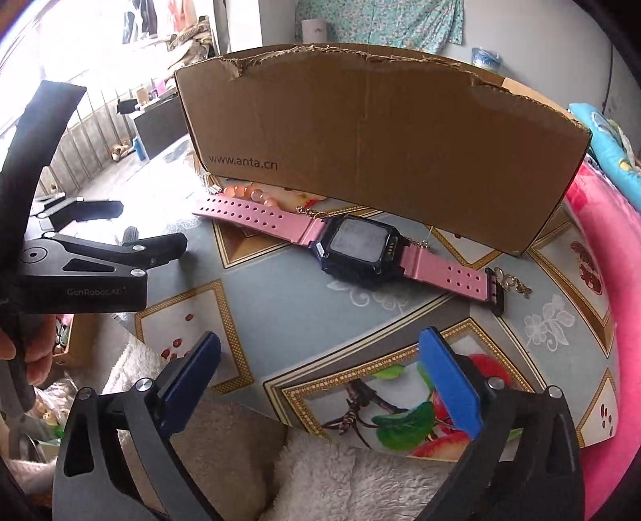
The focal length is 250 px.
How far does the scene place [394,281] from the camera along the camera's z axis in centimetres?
13.7

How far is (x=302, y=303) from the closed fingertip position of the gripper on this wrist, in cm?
1.9

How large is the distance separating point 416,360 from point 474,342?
3.8 cm

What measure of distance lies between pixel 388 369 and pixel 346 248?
0.067 meters

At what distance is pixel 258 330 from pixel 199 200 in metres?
0.121

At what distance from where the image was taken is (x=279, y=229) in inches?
6.01

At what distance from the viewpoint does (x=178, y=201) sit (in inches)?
7.77

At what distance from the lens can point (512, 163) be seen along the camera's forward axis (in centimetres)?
9.9

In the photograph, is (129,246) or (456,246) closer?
(129,246)

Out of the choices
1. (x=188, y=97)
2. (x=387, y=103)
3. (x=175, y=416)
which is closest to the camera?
(x=175, y=416)

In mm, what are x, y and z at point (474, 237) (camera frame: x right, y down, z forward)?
(113, -20, 152)

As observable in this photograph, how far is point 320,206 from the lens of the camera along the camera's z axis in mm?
179

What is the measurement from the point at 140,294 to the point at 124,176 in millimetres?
1882

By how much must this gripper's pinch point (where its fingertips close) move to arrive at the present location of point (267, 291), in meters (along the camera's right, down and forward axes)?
(-0.030, -0.022, 0.008)

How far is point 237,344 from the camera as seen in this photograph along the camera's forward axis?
0.117 m

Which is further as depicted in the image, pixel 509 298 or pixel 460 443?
pixel 509 298

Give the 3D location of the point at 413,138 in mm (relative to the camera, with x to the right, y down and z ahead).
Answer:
(55, -73, 120)

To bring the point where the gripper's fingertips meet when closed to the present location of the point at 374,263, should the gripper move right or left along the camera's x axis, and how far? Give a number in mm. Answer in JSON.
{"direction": "right", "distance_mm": 29}

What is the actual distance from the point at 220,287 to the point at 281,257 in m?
0.042

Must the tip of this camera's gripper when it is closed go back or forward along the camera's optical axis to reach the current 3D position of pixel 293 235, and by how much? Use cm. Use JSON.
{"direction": "forward", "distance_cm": 2.0}

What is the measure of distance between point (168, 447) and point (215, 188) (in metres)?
0.207

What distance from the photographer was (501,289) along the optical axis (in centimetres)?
12.4

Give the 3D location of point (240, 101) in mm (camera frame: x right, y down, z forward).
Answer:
(-55, -116, 141)

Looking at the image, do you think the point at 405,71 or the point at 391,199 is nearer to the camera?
the point at 405,71

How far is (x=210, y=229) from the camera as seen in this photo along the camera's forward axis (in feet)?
0.560

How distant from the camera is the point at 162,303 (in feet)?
0.434

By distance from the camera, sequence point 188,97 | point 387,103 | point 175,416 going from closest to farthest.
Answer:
point 175,416
point 387,103
point 188,97
